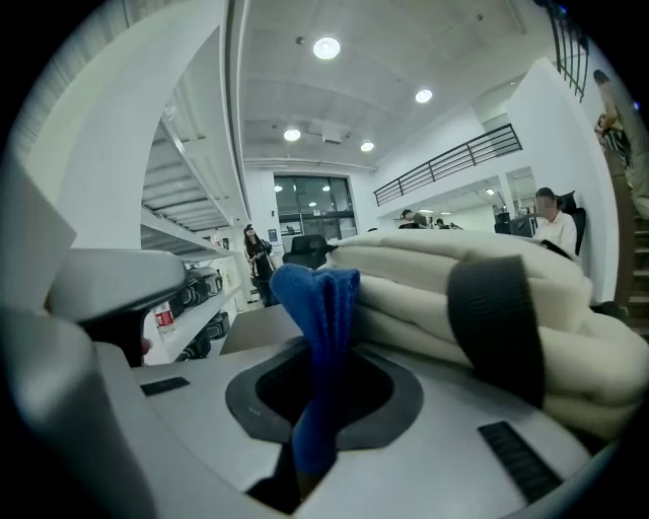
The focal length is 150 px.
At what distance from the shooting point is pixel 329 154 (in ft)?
18.784

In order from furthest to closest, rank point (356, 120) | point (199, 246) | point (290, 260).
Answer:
point (356, 120) → point (290, 260) → point (199, 246)

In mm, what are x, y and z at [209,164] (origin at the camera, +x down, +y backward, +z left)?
(-1507, -1814, 1867)

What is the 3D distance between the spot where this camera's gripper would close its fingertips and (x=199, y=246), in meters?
1.047

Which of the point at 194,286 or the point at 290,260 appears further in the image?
the point at 290,260

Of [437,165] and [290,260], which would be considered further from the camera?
[437,165]

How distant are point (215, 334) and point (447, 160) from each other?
272.07 inches

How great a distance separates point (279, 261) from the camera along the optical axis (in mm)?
5355

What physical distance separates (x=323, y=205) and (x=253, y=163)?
326.4 cm

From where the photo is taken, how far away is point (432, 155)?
4.158m

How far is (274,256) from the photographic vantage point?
5.277 meters

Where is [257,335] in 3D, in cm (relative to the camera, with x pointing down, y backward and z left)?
(19.1, -34.7, 18.1)

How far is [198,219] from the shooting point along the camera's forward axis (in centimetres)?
138.9

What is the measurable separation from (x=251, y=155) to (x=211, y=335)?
6061mm

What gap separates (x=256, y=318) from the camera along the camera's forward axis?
1.511ft

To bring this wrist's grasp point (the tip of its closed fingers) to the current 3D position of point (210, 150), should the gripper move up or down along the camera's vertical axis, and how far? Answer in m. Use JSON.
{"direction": "up", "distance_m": 1.355}

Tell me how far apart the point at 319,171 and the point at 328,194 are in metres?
1.023

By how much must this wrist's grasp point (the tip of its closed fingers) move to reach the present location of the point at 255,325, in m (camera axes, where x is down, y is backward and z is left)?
(0.139, -0.297, 0.207)

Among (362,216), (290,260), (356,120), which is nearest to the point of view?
(290,260)

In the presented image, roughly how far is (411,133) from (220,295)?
7.784 m

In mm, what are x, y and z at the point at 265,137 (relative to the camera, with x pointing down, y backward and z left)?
(-4497, -4465, 2296)

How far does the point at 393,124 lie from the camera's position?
4.350 meters

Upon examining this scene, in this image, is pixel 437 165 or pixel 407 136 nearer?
pixel 437 165

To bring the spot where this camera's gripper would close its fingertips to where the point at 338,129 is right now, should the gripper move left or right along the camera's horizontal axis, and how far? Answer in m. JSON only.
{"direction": "right", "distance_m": 0.368}

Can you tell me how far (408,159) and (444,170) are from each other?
5.654ft

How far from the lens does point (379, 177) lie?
656.9cm

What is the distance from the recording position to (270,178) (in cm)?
524.8
